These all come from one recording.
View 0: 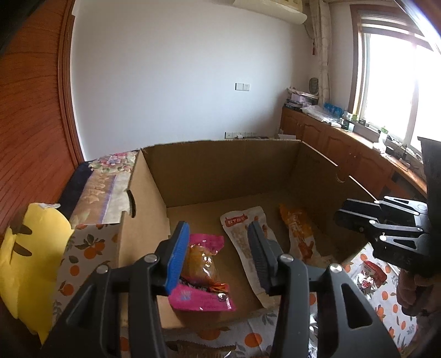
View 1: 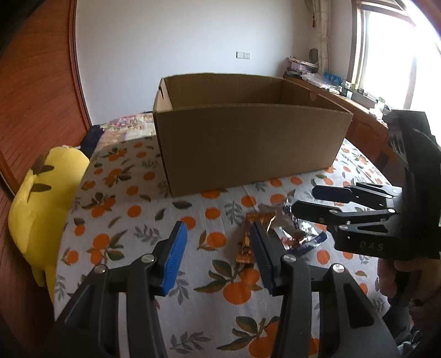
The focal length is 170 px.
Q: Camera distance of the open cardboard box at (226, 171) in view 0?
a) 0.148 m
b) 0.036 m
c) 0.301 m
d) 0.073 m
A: c
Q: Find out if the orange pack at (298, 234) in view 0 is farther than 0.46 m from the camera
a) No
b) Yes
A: a
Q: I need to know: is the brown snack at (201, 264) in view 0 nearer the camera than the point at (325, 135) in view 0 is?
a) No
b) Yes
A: b
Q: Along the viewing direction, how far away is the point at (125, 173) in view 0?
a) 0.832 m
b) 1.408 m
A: a
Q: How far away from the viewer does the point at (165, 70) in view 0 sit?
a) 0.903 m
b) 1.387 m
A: b
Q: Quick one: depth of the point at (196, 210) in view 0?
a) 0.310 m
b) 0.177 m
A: a
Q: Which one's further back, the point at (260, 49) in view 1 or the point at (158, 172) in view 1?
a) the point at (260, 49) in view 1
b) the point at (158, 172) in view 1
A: a
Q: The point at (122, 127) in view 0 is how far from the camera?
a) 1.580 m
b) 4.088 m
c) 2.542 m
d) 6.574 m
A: a
